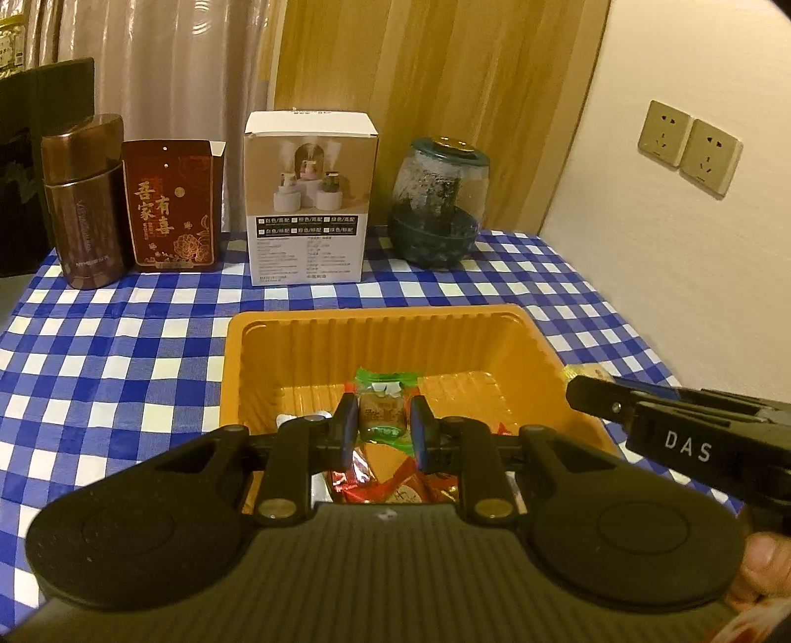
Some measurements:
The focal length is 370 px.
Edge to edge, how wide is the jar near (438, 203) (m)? 0.121 m
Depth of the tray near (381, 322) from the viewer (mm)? 310 mm
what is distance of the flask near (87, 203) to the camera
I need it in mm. 291 mm
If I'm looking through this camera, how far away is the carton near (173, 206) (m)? 0.348 m
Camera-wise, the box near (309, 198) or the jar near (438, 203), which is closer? The box
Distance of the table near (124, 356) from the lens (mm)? 290 mm
